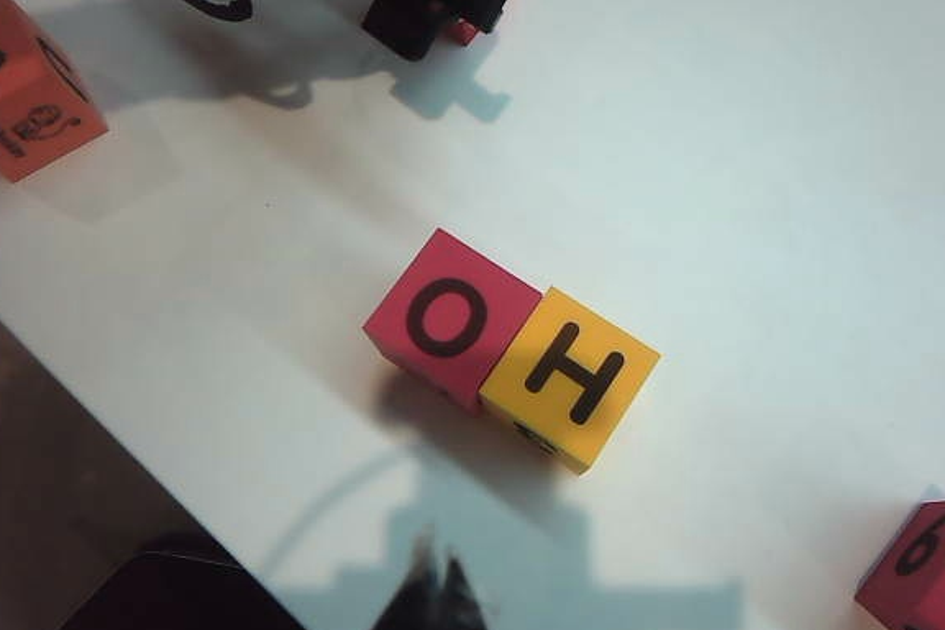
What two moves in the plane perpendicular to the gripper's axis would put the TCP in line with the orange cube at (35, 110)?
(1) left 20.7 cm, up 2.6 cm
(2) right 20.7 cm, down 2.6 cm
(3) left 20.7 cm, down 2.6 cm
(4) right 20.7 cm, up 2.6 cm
(3) left 20.7 cm, down 2.6 cm
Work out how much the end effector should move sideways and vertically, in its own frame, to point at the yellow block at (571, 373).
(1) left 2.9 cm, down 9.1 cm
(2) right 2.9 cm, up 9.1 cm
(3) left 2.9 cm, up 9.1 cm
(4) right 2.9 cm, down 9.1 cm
(4) right 2.9 cm, down 9.1 cm
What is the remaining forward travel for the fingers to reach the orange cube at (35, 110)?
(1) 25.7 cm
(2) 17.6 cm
(1) 25.7 cm
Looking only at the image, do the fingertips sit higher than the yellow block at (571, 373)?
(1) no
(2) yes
(1) no
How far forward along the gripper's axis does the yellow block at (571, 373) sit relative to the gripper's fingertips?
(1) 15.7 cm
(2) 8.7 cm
(1) 15.7 cm
